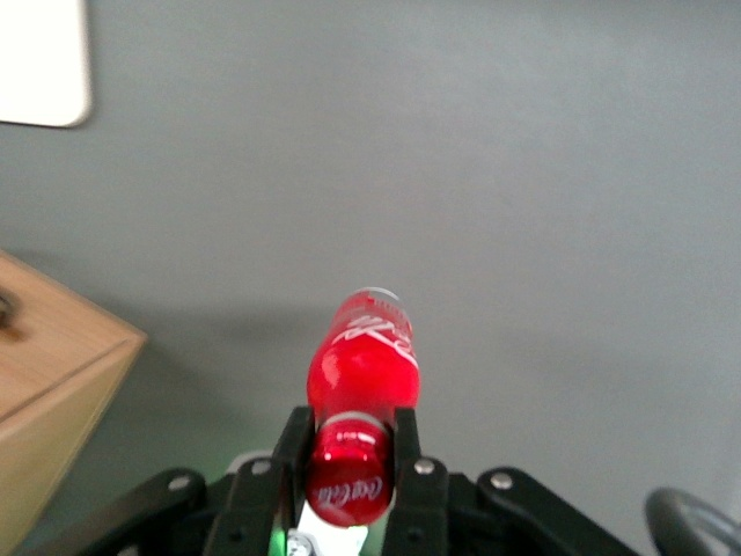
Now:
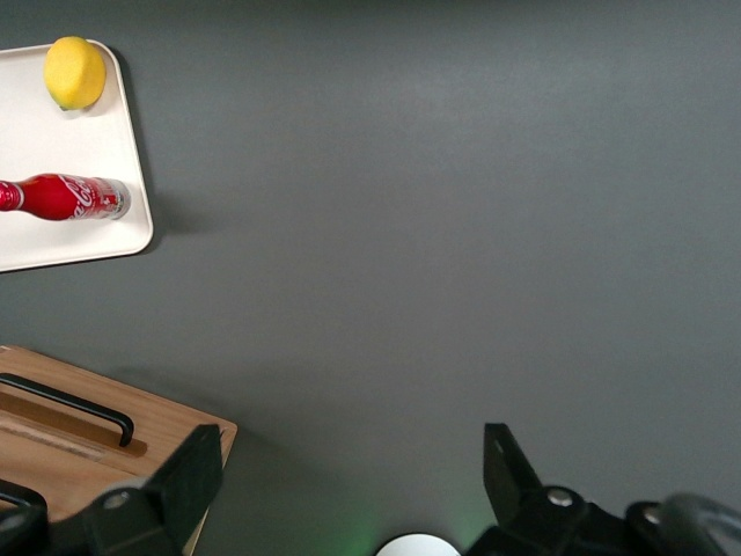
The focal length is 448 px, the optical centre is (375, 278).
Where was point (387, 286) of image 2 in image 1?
[329, 223]
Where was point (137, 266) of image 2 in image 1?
[60, 143]
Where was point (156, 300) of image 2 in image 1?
[79, 184]
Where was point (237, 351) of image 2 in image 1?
[159, 257]
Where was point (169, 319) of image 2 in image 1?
[90, 207]
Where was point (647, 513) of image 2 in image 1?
on the gripper
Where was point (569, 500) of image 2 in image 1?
on the gripper
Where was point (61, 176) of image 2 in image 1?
out of view
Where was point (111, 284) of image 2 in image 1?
[30, 154]
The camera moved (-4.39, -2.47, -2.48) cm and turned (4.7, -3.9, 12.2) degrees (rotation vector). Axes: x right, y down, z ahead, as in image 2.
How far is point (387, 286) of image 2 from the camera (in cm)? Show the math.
Same point in image 1: (329, 223)
Lens distortion: small
Corrected for the turn = (329, 223) rotated by (-4.7, 3.9, -12.2) degrees = (353, 268)
Parallax in x = 353 - 387 = -34 px
Pixels from centre = 353 - 375 = -22 px
Depth = (focal length * move right - pixels from centre * move ahead) / parallax = (448 * (-4.39) - (-22) * (-2.48)) / (-34) = (-1966.72 - 54.56) / (-34) = -2021.28 / (-34) = 59.4 cm
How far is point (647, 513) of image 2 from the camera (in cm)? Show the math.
Same point in image 1: it moves with the camera, so can't triangulate
Estimated depth: about 8.8 cm
